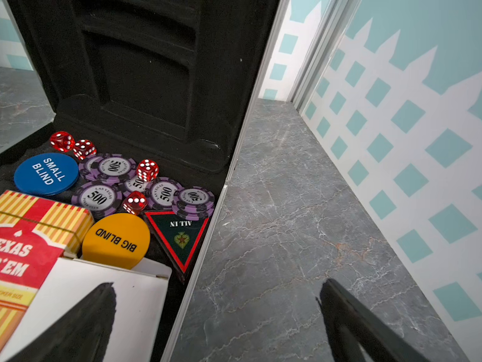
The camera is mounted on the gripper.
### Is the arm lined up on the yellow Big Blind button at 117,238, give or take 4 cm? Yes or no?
no

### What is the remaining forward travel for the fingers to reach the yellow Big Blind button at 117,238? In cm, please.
6.6 cm from the fingertips.

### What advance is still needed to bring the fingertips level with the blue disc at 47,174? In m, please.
Approx. 0.113 m.

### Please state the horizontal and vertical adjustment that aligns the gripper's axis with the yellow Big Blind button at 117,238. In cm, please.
Go 7.9 cm to the left and 2.5 cm down.

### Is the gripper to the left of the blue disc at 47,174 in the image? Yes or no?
no

